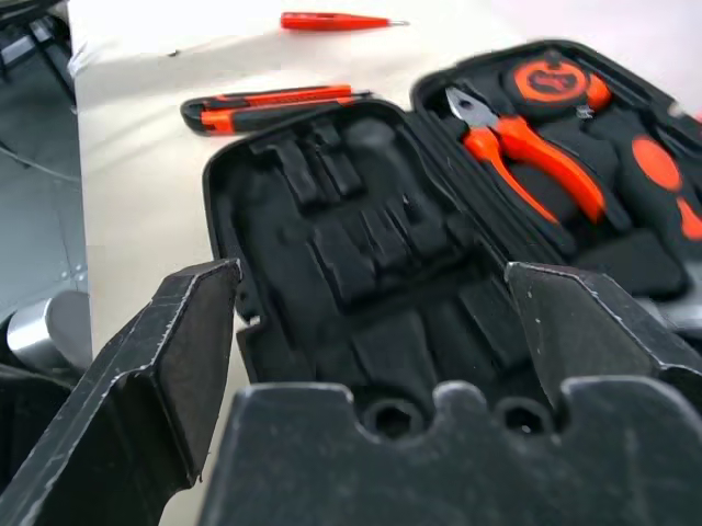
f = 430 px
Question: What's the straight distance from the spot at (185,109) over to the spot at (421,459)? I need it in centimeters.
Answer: 35.1

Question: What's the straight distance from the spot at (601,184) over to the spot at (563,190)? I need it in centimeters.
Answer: 1.9

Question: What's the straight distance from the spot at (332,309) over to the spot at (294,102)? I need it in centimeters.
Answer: 17.9

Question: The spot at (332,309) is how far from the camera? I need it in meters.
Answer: 0.230

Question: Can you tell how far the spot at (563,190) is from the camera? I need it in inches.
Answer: 9.7

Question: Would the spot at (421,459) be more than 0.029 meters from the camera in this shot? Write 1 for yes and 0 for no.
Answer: 1

